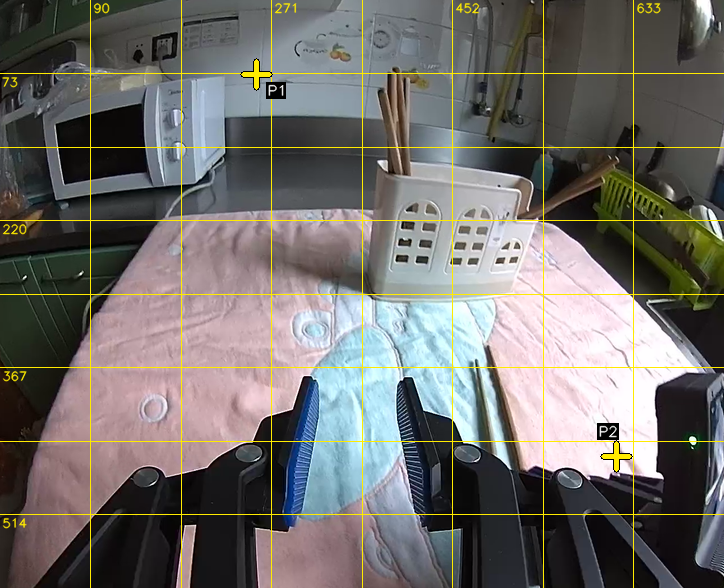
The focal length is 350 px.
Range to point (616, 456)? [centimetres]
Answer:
22.8 centimeters
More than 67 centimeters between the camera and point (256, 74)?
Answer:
Yes
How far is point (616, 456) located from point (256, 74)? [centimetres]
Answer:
116.2 centimeters
